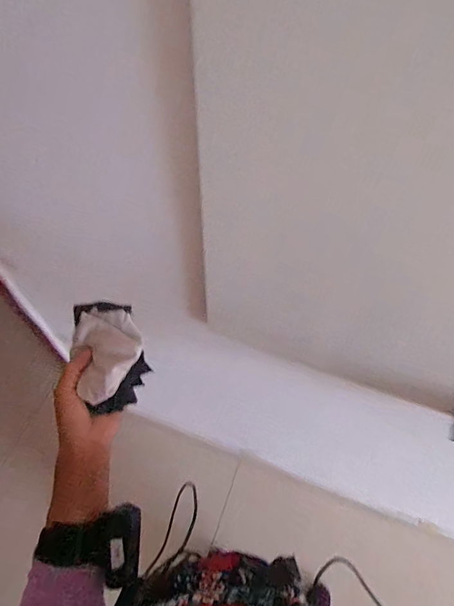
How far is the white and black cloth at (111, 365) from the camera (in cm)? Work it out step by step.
Edge pixels: (107, 301), (107, 414)
Real span ≈ 12.9 cm
Span in pixels = 414 - 301 = 113 px
Focal length ≈ 390 px
Distance from the camera = focal length * real span / span in pixels = 390 * 12.9 / 113 = 44.5 cm
